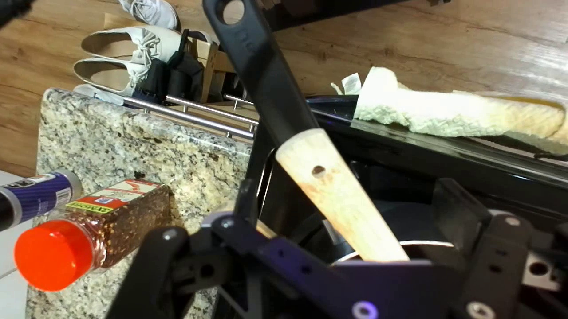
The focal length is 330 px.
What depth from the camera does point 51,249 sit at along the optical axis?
0.839 ft

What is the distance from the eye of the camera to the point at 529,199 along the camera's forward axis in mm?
273

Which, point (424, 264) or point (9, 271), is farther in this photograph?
point (9, 271)

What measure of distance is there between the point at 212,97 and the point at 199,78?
16.0 cm

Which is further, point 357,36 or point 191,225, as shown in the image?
point 357,36

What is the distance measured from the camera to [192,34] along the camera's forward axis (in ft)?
3.438

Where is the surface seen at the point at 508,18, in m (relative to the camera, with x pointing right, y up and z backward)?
(0.701, 0.447, -1.028)

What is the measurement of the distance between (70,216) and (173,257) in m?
0.238

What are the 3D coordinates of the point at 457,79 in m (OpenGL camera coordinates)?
(0.570, 0.269, -1.084)

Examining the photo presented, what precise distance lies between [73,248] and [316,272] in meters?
0.248

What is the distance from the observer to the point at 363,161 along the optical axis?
0.967ft

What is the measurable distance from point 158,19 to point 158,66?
1.738 ft

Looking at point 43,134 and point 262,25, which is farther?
point 43,134

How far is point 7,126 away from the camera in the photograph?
4.521 feet

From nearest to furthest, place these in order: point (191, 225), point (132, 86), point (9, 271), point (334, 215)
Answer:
point (334, 215)
point (191, 225)
point (132, 86)
point (9, 271)

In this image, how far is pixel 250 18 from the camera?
18.1 centimetres

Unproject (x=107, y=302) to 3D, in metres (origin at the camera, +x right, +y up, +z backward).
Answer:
(-0.243, -0.194, -0.443)

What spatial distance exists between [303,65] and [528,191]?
95.4cm

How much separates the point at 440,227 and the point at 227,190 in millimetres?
264

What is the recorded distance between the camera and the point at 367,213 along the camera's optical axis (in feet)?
0.551

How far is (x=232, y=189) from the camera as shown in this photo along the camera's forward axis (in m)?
0.375

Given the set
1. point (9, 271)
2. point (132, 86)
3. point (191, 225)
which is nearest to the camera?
point (191, 225)

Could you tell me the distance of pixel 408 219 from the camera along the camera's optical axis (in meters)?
0.249
